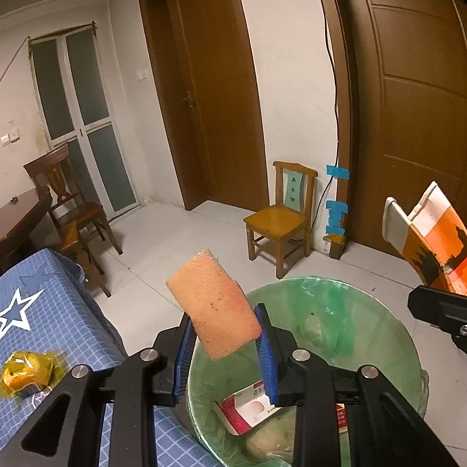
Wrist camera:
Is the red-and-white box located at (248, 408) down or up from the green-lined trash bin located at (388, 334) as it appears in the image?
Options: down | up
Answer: down
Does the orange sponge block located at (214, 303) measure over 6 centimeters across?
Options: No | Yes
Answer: No
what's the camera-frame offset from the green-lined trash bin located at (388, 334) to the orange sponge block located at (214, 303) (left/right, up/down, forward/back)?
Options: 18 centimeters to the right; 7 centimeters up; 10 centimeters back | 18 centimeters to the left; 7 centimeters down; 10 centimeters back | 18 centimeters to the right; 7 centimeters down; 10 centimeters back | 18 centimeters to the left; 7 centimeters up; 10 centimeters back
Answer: 18 centimeters to the left; 7 centimeters up; 10 centimeters back
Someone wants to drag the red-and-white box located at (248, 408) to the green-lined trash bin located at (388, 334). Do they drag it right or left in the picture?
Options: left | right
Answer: right
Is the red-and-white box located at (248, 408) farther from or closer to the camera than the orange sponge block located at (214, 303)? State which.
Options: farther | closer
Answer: farther
